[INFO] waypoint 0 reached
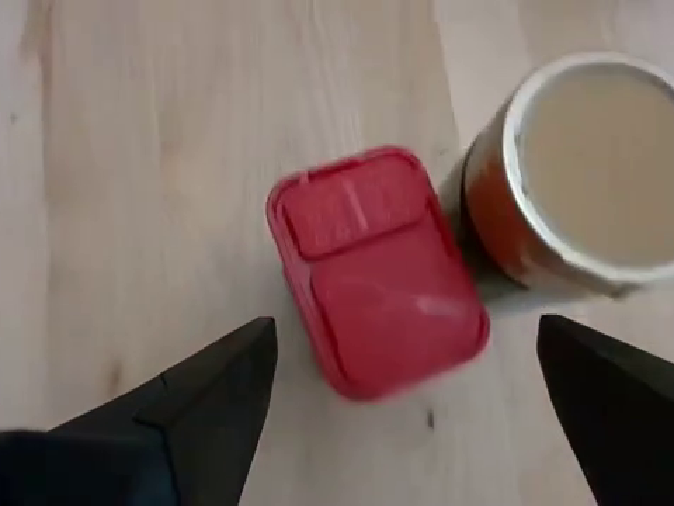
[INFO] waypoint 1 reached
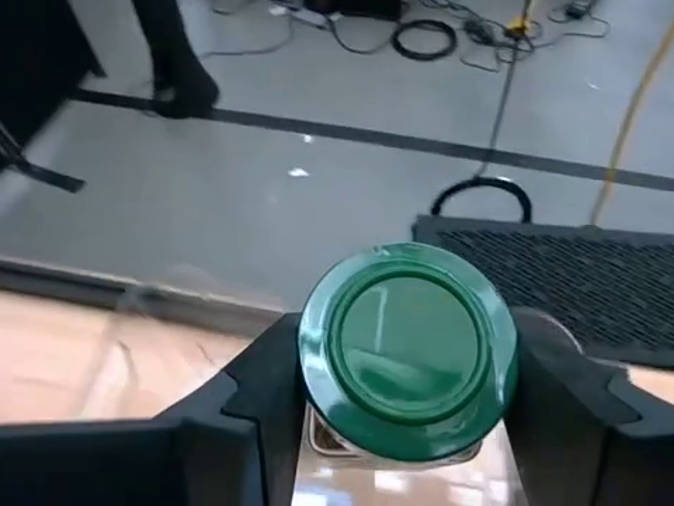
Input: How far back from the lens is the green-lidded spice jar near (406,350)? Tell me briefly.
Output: Roughly 0.081 meters from the viewpoint.
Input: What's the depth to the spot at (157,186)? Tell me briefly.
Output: Roughly 1.596 meters.
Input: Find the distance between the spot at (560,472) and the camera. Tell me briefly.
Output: About 0.070 meters.
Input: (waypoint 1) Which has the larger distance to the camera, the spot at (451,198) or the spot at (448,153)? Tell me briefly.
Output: The spot at (448,153) is farther.
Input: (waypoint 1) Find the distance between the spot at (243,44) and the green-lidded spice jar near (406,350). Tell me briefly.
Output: Straight line: 2.262 meters.
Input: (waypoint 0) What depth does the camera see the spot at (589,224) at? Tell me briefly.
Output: Roughly 0.097 meters from the viewpoint.
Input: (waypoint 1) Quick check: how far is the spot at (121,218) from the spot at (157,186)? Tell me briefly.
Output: 0.166 meters or so.
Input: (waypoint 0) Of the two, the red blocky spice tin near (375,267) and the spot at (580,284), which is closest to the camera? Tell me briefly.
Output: Looks like the spot at (580,284).
